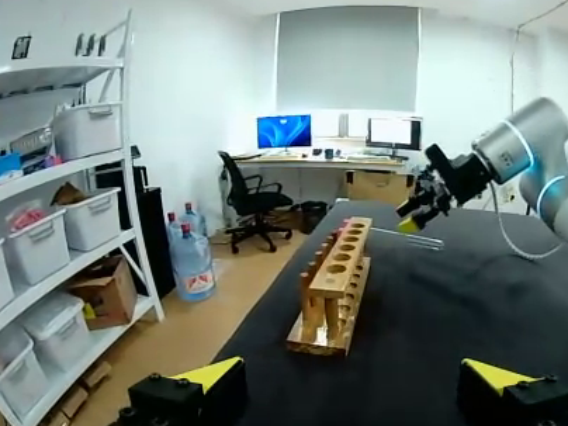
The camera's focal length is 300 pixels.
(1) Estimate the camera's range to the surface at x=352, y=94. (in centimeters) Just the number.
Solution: 277.5
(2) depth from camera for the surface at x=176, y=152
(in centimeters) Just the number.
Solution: 240.6
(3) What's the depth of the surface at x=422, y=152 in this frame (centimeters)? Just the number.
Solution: 264.6
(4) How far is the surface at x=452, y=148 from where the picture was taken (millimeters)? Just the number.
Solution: 2511
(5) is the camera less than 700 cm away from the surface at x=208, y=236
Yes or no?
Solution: Yes
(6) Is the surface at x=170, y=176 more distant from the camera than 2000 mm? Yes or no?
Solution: Yes
